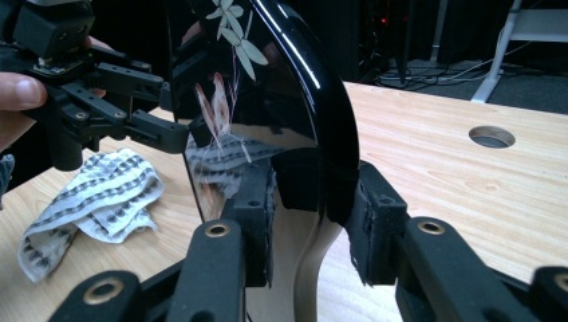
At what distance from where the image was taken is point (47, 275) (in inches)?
11.78

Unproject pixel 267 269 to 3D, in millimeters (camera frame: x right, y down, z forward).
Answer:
(-4, 30, 80)

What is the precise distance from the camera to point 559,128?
0.362 meters

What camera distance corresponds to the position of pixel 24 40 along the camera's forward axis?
0.183 m

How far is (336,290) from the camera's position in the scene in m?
0.245

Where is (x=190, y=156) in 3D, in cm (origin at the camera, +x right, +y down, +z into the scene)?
(-6.8, -0.3, 21.2)

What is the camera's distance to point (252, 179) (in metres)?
0.090

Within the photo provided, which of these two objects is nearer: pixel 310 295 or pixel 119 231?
pixel 310 295

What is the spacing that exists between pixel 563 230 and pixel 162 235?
0.386 m

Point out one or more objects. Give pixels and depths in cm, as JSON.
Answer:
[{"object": "crumpled patterned cloth", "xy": [94, 200], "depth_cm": 32.0}]

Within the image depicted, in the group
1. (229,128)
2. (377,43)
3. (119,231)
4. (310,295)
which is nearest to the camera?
(310,295)

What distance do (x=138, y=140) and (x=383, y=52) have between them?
194.8 cm

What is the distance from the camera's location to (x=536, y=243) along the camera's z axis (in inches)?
9.88

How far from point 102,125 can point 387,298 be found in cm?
25.2

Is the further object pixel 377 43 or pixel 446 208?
pixel 377 43

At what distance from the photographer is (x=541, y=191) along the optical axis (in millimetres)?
293

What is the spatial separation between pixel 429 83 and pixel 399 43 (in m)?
0.339

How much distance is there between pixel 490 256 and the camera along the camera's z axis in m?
0.248
